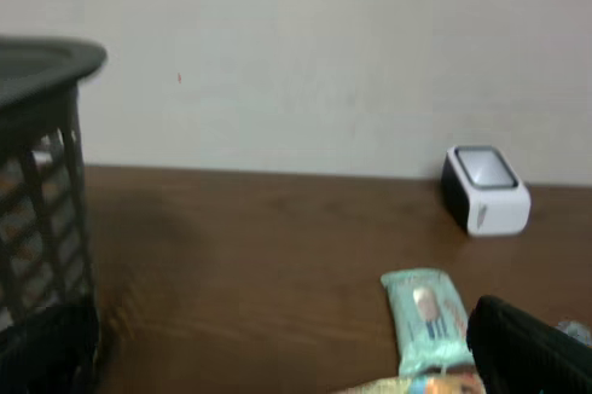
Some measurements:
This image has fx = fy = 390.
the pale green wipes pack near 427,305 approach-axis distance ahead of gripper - 8.7 inches.
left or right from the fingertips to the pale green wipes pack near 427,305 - Right.
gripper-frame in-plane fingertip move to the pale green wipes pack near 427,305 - 5.7 inches right / 8.3 inches down.
